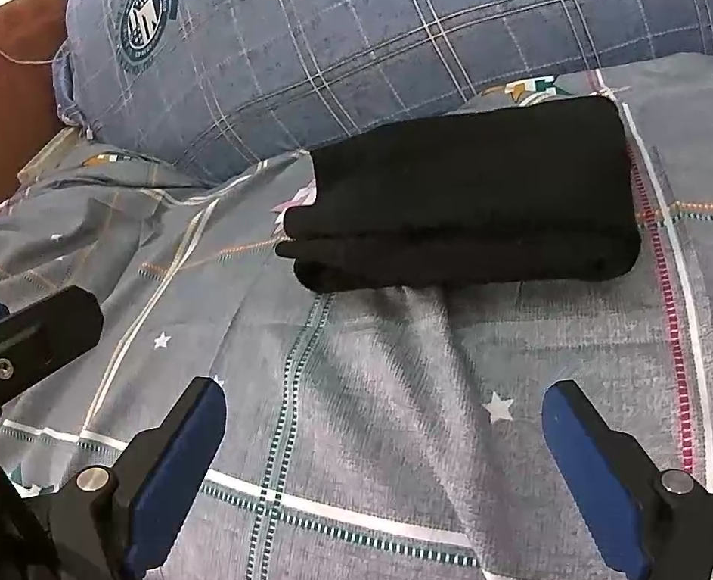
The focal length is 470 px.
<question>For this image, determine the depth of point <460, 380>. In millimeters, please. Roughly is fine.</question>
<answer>Estimated at 224 mm.</answer>
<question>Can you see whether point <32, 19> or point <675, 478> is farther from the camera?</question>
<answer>Point <32, 19>, I'd say.</answer>
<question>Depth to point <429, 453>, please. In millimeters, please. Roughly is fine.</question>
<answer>211 mm, roughly.</answer>
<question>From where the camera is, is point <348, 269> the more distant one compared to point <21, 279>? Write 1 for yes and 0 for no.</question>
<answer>0</answer>
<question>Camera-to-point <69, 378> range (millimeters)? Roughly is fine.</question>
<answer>Roughly 415 mm from the viewpoint.</answer>
